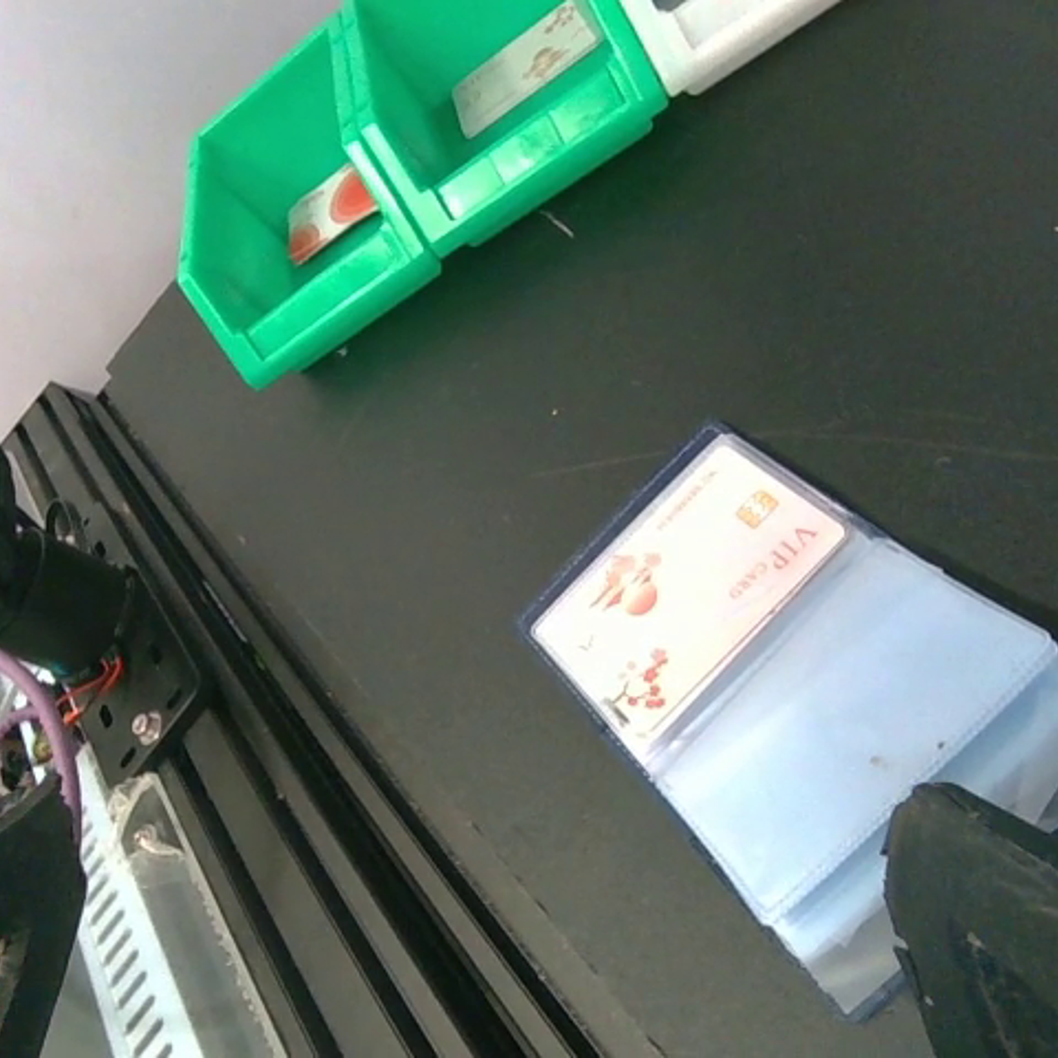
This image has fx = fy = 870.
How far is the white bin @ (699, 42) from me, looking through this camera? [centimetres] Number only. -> 34.8
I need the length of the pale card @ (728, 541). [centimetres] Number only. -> 9.2
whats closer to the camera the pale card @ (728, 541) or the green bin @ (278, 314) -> pale card
